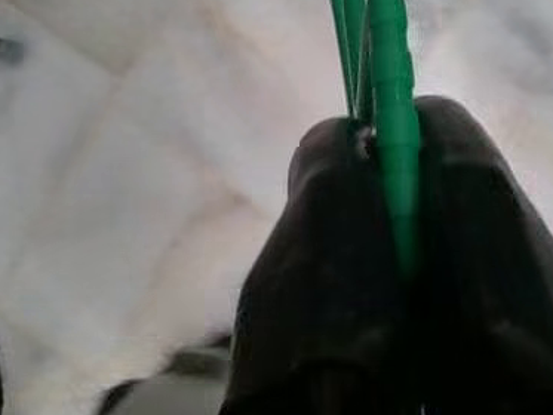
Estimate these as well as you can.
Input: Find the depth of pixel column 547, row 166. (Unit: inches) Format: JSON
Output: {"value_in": 26.2}
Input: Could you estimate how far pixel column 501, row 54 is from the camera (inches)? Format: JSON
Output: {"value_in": 26.7}
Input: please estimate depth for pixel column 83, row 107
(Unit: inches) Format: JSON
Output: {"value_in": 26.4}
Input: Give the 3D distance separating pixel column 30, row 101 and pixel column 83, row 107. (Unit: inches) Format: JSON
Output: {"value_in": 2.3}
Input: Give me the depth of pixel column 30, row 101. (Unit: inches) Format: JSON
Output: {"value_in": 26.4}
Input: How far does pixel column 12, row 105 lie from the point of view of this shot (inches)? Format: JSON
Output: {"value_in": 26.4}
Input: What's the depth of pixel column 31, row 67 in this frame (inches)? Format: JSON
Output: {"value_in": 26.6}
